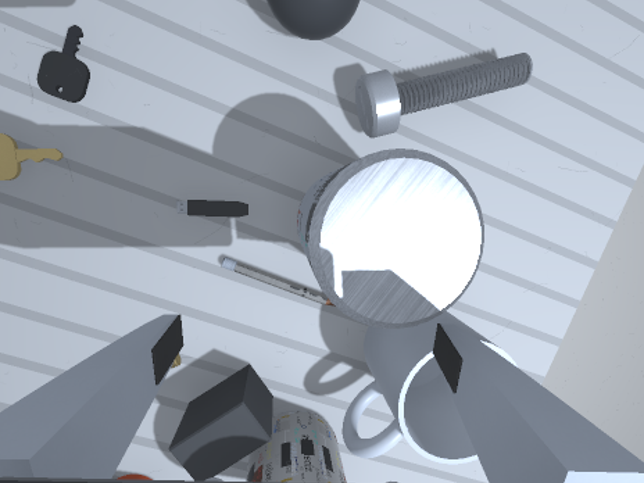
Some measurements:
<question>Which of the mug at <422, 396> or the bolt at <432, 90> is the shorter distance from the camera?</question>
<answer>The bolt.</answer>
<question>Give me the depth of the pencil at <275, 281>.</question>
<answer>9.2 inches.</answer>
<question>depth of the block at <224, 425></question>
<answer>7.9 inches.</answer>
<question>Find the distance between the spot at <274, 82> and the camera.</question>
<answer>8.8 inches.</answer>
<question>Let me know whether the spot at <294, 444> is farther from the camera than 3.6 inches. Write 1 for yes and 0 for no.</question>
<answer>1</answer>
